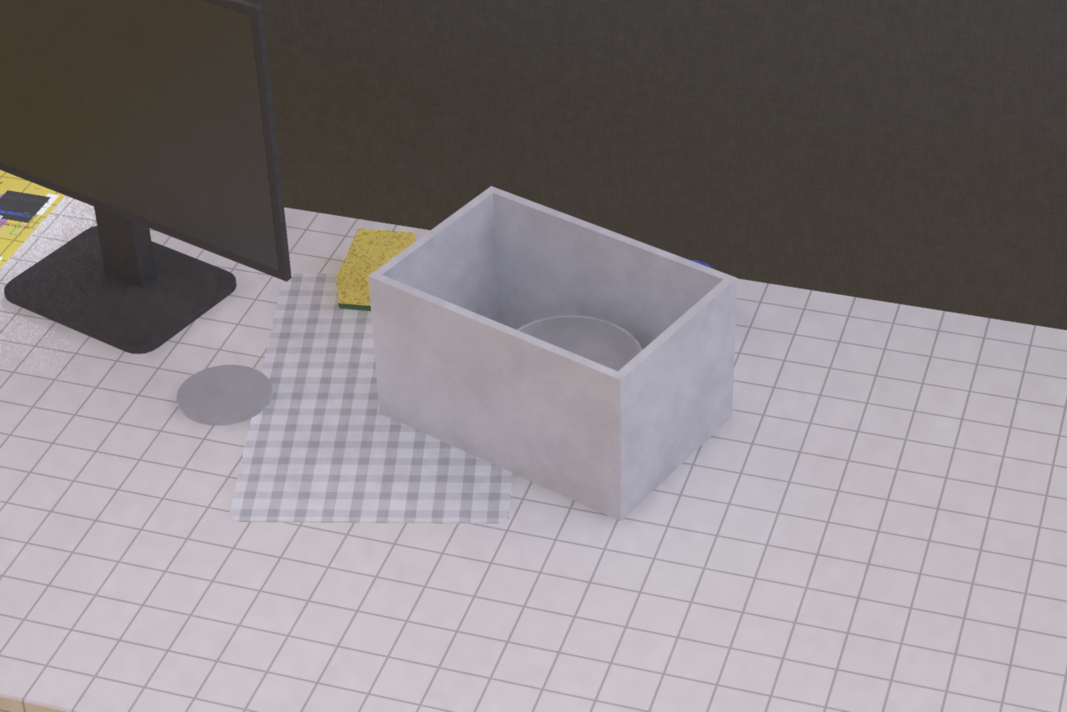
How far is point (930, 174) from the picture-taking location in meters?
2.672

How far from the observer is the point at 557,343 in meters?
2.304

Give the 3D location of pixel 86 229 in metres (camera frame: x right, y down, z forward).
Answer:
(-0.514, -0.145, 2.590)

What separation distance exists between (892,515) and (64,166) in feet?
3.163

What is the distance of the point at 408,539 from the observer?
7.070 ft

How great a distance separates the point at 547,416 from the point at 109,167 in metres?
0.582

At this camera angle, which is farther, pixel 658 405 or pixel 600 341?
pixel 600 341

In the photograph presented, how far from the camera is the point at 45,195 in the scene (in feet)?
12.687

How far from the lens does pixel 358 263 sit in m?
2.461

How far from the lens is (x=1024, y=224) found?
267.2 centimetres

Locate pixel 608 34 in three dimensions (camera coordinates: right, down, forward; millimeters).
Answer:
(90, -384, 2697)

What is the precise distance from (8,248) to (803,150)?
5.178 ft

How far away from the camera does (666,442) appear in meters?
2.189

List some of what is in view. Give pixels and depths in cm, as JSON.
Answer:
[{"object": "coaster", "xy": [224, 394], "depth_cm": 233.7}]

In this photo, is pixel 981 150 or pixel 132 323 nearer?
pixel 132 323

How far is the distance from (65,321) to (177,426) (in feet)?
0.750

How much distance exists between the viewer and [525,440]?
7.192ft

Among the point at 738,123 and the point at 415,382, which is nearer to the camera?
the point at 415,382
